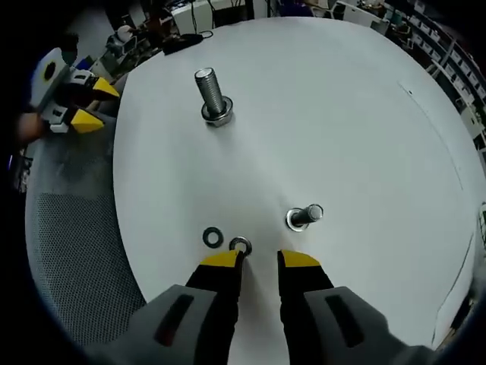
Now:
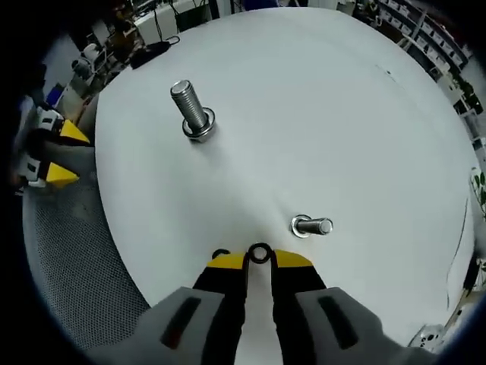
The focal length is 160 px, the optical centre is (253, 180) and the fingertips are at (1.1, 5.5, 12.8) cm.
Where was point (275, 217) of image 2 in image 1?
[273, 208]
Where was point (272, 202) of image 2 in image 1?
[273, 193]
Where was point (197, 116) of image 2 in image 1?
[215, 101]
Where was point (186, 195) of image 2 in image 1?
[194, 176]
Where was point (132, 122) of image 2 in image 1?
[156, 102]
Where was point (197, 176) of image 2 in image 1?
[208, 157]
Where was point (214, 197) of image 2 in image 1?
[220, 179]
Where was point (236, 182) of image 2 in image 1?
[243, 168]
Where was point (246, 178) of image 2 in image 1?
[253, 165]
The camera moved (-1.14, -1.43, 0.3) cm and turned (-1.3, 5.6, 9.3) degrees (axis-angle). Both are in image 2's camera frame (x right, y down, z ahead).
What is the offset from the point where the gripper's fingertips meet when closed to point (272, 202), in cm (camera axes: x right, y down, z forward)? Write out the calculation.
Same point in image 1: (273, 193)
Lens distortion: small
Corrected for the turn = (273, 193) rotated by (1.3, -5.6, -9.3) degrees = (259, 187)
Parallax in y = 187 - 202 = -15 px
Pixels from centre = 187 - 180 = 7 px
Depth = (focal length * move down - pixels from centre * move ahead) / parallax = (160 * (-1.43) - 7 * 0.3) / (-15) = (-228.8 - 2.1) / (-15) = -230.9 / (-15) = 15.4 cm
Right of the camera = (x - centre x) * depth / focal length = (272 - 253) * 15.4 / 160 = 1.8 cm
Down from the camera = (y - centre y) * depth / focal length = (202 - 180) * 15.4 / 160 = 2.1 cm
Offset = (right, down, depth) - fingertips = (1.8, 2.1, 15.4) - (1.1, 5.5, 12.8) = (0.7, -3.4, 2.6) cm
Between the fingers? no
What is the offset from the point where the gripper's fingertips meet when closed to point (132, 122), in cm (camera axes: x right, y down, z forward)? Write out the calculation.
Same point in image 1: (156, 102)
Lens distortion: too large to triangulate
Depth ~ 18.7 cm
Right of the camera ~ -19.1 cm
Down from the camera ~ -9.3 cm
Offset = (right, down, depth) - fingertips = (-19.1, -9.3, 18.7) - (1.1, 5.5, 12.8) = (-20.2, -14.8, 5.9) cm
Between the fingers? no
